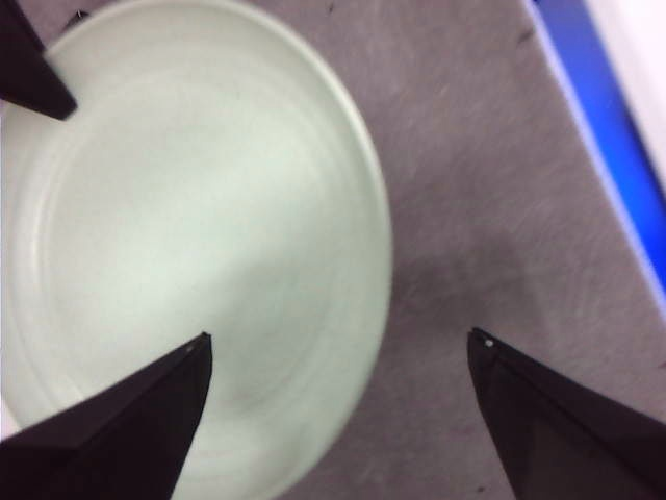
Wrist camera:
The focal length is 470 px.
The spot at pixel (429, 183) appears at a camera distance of 34.7 cm.
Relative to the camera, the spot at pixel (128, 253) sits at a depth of 20.1 cm.
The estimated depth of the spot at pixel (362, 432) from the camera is 40.3 cm.
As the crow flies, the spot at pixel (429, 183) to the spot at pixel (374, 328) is 21.4 cm.
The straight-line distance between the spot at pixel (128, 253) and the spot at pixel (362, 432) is 27.6 cm.
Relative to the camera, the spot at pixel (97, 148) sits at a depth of 19.6 cm.
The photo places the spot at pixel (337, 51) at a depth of 38.0 cm.
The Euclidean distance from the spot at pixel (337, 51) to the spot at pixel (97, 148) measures 23.9 cm.
